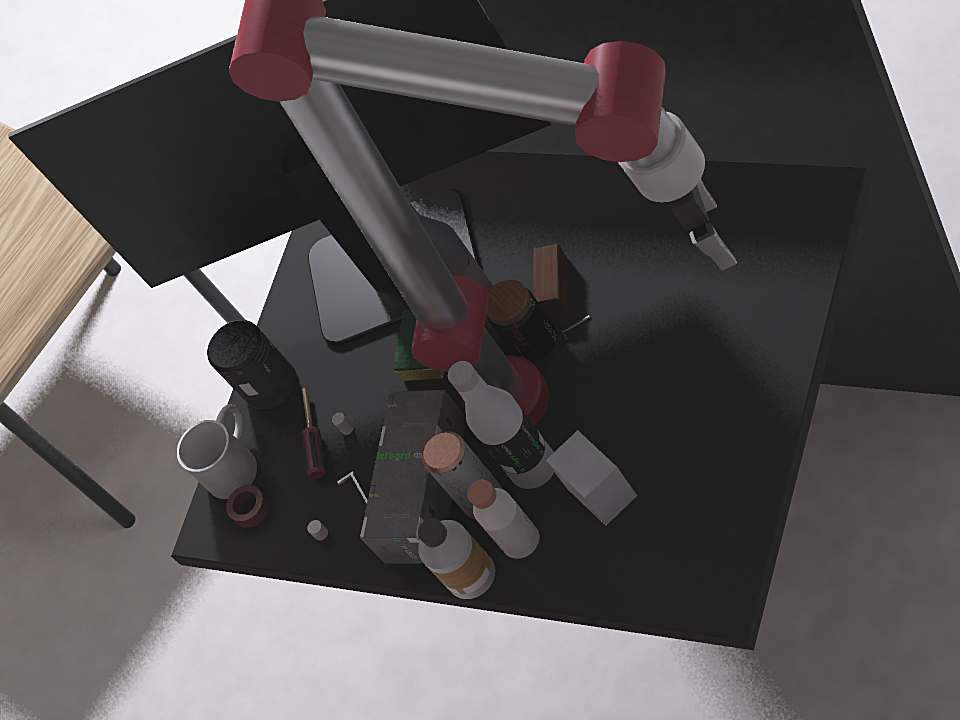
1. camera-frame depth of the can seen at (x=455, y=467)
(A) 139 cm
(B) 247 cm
(B)
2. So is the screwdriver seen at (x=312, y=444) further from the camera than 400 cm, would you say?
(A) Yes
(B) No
(B)
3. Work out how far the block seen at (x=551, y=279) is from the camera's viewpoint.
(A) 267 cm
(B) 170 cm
(A)
